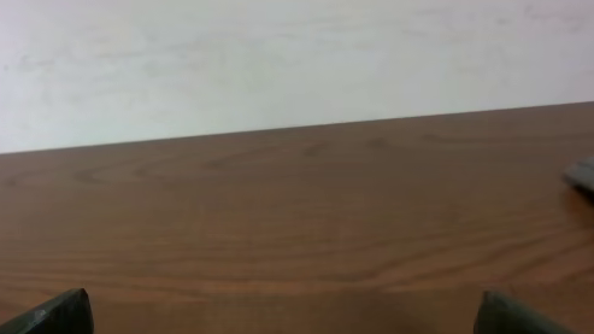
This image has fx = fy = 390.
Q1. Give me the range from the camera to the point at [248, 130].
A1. The depth is 61.7 cm.

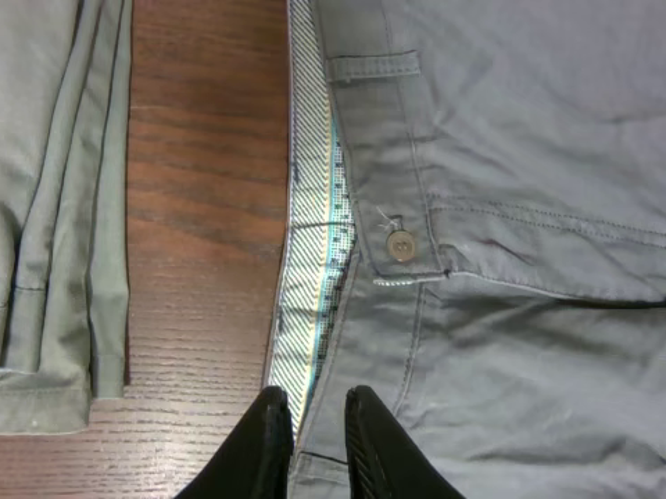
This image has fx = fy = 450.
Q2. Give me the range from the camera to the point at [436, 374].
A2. The depth is 23.6 cm.

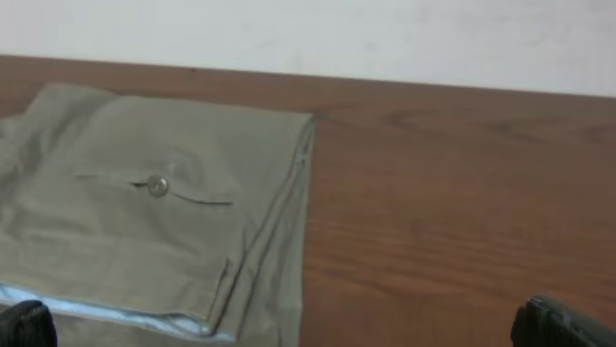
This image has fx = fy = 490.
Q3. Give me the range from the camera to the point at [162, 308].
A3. The depth is 26.9 cm.

